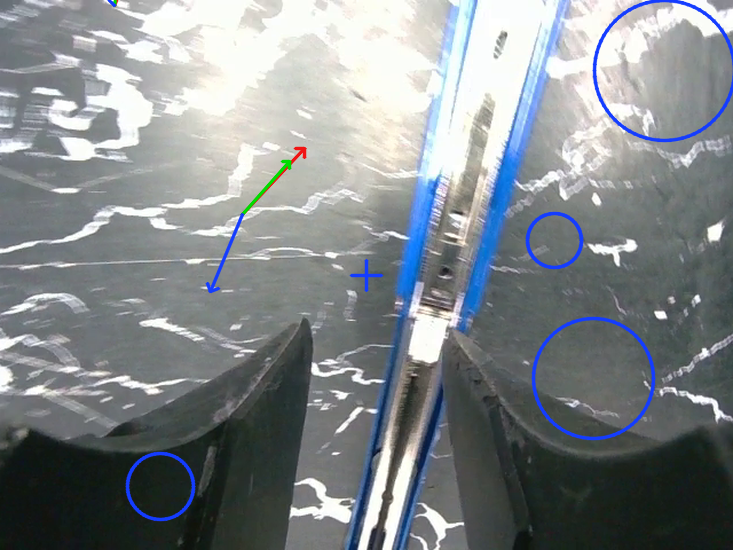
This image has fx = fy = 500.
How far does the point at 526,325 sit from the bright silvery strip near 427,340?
3.9 centimeters
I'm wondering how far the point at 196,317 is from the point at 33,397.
10.2 centimeters
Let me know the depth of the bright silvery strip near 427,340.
19.0 centimeters
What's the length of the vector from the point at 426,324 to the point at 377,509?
8.6 centimeters
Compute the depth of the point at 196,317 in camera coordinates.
21.7 centimeters
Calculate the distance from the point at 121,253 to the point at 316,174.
9.4 centimeters
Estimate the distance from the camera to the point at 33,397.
24.5 centimeters
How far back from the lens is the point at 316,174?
19.2 centimeters
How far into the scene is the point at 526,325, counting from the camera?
19.2 centimeters
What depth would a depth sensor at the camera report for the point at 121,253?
21.6 centimeters
